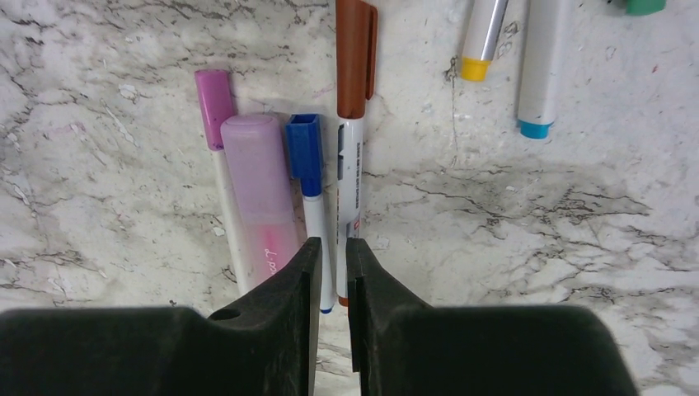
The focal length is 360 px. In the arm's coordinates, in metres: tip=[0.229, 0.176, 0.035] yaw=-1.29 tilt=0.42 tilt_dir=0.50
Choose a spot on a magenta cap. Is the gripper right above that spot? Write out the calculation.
Magenta cap: at (217, 106)
Spot straight below the gripper: (339, 226)
Offset right in the picture ≈ -0.047 m
Offset up in the picture ≈ 0.053 m
Picture right, in the arm's axes = (cos(yaw), sin(yaw)) = (cos(-1.29), sin(-1.29)) = (0.277, -0.961)
Picture up, in the arm's axes = (-sin(yaw), cos(yaw)) = (0.961, 0.277)
Move = offset right × picture right + offset up × picture up = -0.047 × (0.277, -0.961) + 0.053 × (0.961, 0.277) = (0.038, 0.060) m
New position = tip + move = (0.229, 0.176) + (0.038, 0.060) = (0.267, 0.236) m
Distance to move = √(0.038² + 0.060²) = 0.071 m
Lined up (within 0.02 m)? 0.071 ≥ 0.02, so no
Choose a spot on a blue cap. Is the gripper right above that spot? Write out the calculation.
Blue cap: at (304, 143)
Spot straight below the gripper: (339, 226)
Offset right in the picture ≈ -0.012 m
Offset up in the picture ≈ 0.041 m
Picture right, in the arm's axes = (cos(yaw), sin(yaw)) = (cos(-1.29), sin(-1.29)) = (0.277, -0.961)
Picture up, in the arm's axes = (-sin(yaw), cos(yaw)) = (0.961, 0.277)
Move = offset right × picture right + offset up × picture up = -0.012 × (0.277, -0.961) + 0.041 × (0.961, 0.277) = (0.036, 0.023) m
New position = tip + move = (0.229, 0.176) + (0.036, 0.023) = (0.265, 0.199) m
Distance to move = √(0.036² + 0.023²) = 0.043 m
Lined up (within 0.02 m)? 0.043 ≥ 0.02, so no
